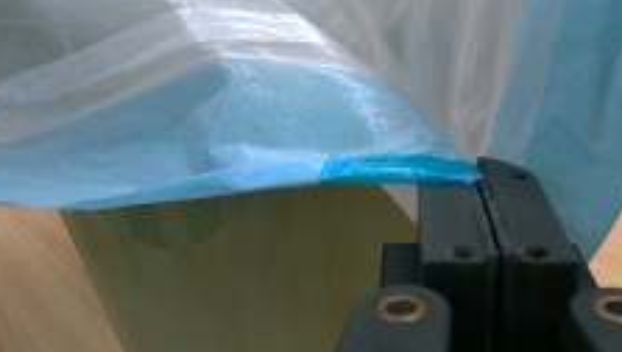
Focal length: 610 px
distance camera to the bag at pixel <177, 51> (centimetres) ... 14.1
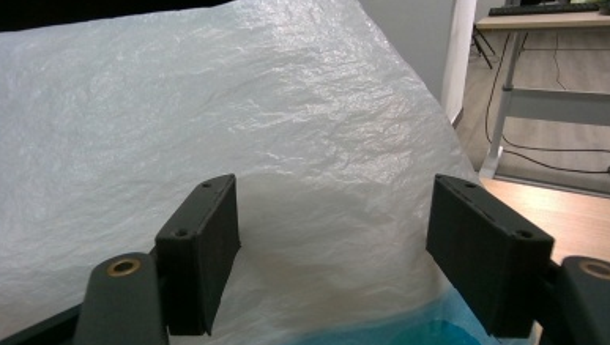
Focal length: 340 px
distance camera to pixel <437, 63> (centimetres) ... 163.7
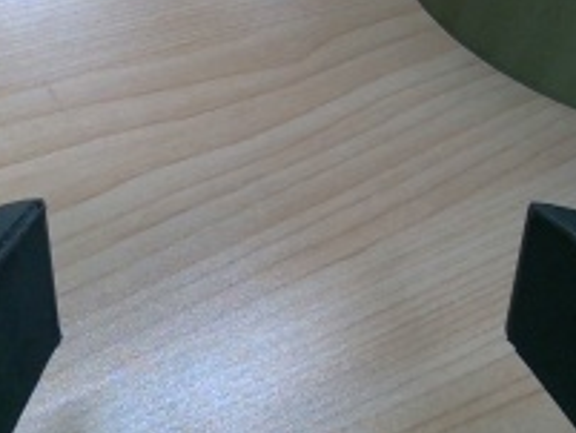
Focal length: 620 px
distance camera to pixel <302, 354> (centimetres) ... 13.4
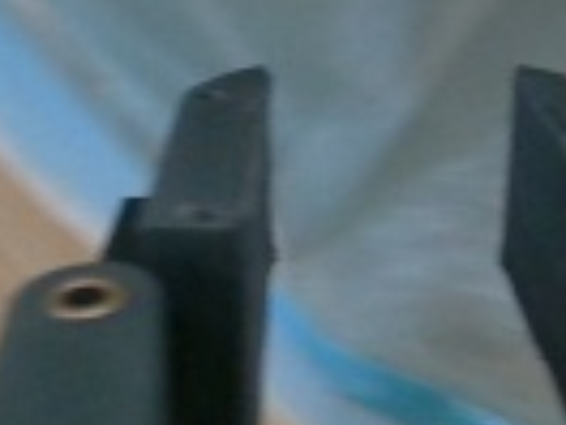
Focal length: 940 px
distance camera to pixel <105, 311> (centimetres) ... 6.9
